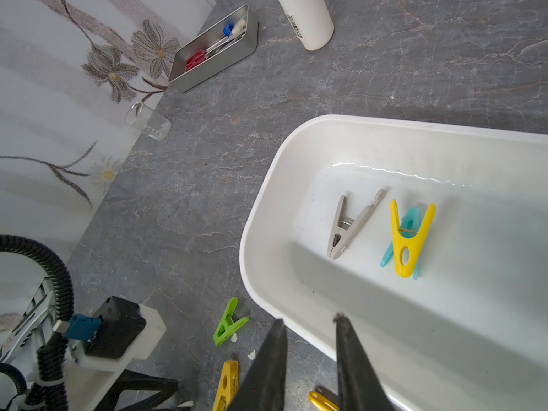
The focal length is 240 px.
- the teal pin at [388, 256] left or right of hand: Right
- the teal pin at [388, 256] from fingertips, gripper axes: Right 7.1 cm, then down 4.9 cm, then forward 10.5 cm
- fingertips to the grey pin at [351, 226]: 13.9 cm
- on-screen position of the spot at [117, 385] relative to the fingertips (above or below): Below
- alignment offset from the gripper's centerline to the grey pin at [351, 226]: Right 4.1 cm, then down 3.5 cm
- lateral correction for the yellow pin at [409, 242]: Right
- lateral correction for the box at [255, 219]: Left
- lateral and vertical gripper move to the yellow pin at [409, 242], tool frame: Right 7.8 cm, then down 2.4 cm
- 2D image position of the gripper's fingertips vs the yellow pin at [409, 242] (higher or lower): Lower
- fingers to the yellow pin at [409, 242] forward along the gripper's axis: 9.0 cm
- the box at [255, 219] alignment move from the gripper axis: Left 4.8 cm, then down 2.7 cm
